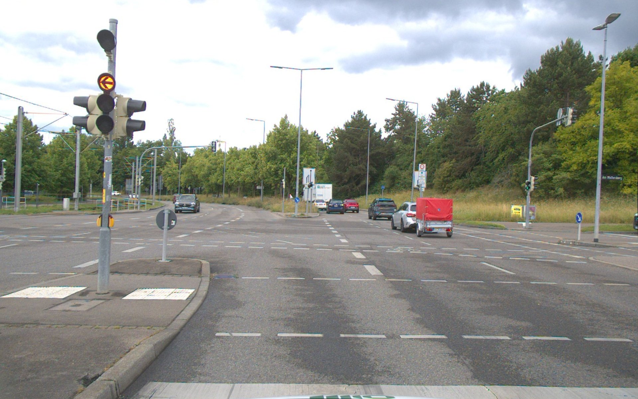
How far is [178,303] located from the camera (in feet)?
24.2

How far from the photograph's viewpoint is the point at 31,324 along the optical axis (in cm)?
610

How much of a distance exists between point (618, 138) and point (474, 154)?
27920 millimetres

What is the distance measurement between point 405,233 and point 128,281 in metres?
17.4

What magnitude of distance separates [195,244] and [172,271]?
6.90 meters

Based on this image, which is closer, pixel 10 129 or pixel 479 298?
pixel 479 298

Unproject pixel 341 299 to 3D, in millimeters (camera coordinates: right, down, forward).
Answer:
(259, 1493, 8161)

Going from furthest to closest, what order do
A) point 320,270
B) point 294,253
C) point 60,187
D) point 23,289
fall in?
1. point 60,187
2. point 294,253
3. point 320,270
4. point 23,289

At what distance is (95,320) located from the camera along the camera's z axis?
635 cm

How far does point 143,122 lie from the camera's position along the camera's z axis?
312 inches

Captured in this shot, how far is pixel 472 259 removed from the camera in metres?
14.0

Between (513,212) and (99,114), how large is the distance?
35.0 meters

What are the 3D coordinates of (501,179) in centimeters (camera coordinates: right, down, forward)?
(2122, -191, 6418)

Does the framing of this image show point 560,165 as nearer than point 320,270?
No

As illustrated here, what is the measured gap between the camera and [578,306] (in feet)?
25.8

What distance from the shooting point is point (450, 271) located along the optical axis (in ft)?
38.3

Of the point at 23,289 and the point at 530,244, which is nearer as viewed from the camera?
the point at 23,289

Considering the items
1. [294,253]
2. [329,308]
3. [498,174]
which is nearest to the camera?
[329,308]

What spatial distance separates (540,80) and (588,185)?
35.7ft

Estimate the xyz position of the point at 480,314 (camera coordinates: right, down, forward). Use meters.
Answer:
(2.10, 1.51, 7.20)

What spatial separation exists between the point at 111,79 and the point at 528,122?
53.5 m

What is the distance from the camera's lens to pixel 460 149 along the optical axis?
7041 centimetres

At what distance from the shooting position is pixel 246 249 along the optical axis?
15387 millimetres
